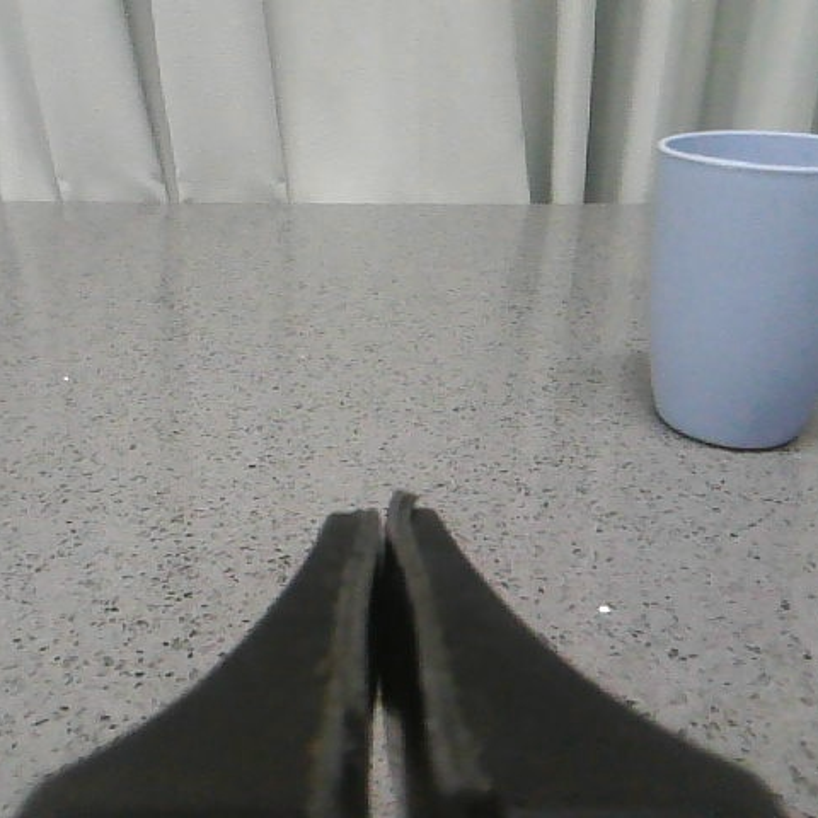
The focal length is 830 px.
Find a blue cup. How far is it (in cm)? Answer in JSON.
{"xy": [769, 287], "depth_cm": 27.2}
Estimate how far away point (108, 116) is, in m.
0.644
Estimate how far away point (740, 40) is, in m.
0.660
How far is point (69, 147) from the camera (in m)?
0.655
